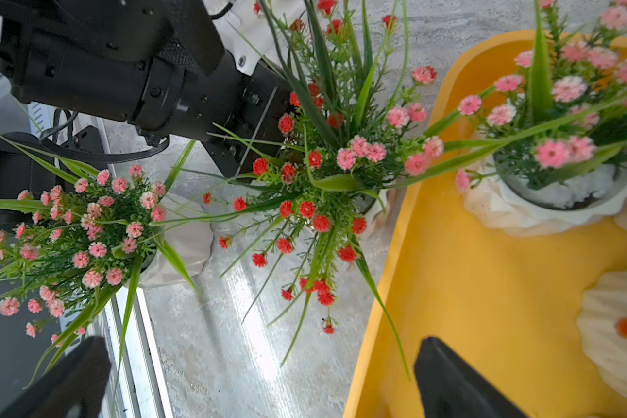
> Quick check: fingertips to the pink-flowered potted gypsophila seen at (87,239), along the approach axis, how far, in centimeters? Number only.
12.0
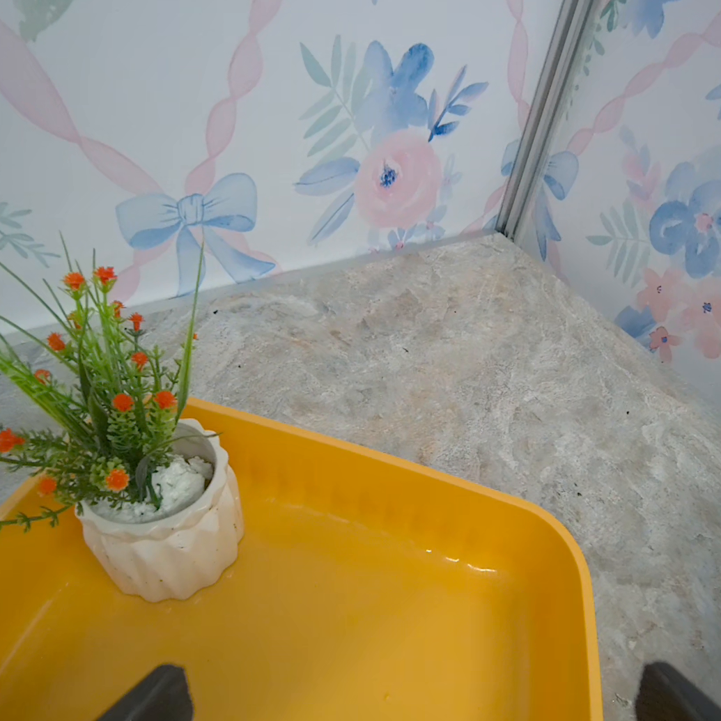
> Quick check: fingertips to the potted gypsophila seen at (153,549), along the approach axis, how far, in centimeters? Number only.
14.7
